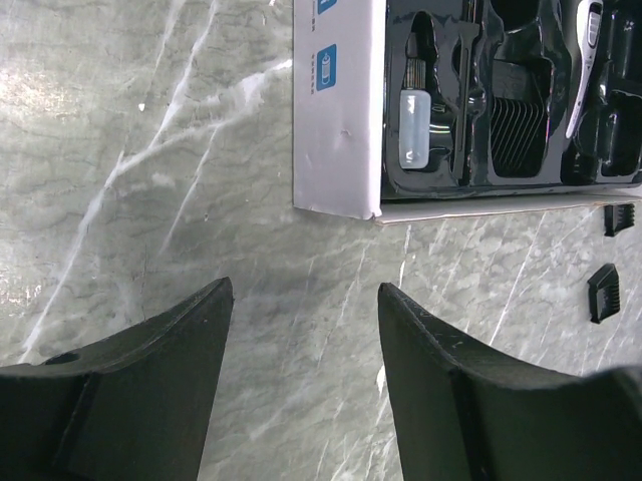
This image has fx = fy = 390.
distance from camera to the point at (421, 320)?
The camera is 4 in from the point at (421, 320).
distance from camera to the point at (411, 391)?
The camera is 4 in from the point at (411, 391).
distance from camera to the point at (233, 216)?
The camera is 7 in from the point at (233, 216).
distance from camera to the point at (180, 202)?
The camera is 7 in from the point at (180, 202).
